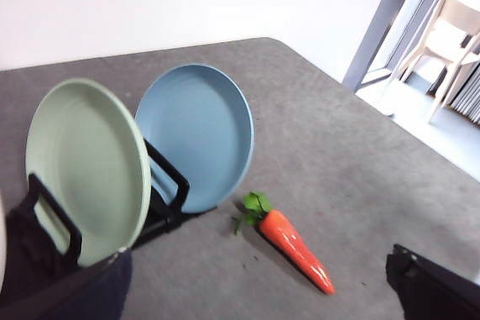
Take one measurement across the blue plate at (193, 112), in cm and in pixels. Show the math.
True size ≈ 19.0 cm
Edge pixels: (170, 71), (232, 191)
Size in pixels = sqrt((232 - 170)^2 + (191 - 71)^2) = 135 px
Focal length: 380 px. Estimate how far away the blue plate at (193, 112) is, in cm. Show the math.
Depth = focal length * true size / size in pixels = 380 * 19.0 / 135 = 53.5 cm
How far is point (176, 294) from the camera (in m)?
0.462
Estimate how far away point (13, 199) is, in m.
0.492
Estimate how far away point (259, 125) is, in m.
0.773
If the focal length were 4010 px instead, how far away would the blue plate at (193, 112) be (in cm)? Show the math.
Depth = focal length * true size / size in pixels = 4010 * 19.0 / 135 = 564.4 cm
